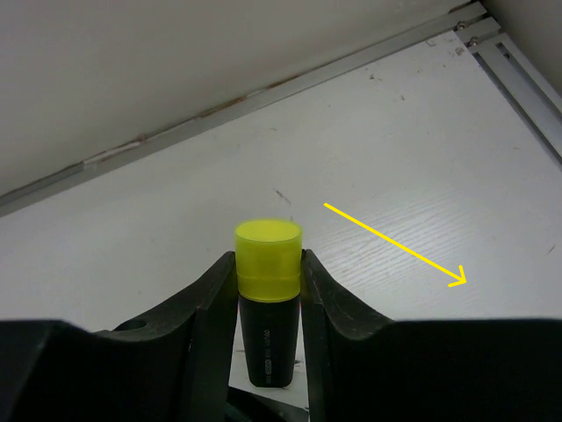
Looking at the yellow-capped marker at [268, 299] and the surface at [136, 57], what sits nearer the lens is the yellow-capped marker at [268, 299].
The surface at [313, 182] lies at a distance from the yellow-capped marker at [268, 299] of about 0.244 metres.
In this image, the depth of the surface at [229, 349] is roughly 0.105 metres.
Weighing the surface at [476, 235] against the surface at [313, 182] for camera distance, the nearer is the surface at [476, 235].
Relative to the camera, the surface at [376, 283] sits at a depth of 0.323 metres.
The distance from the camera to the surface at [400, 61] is 0.404 metres.
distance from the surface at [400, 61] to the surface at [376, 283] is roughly 0.262 metres
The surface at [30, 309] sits 0.382 metres from the camera.
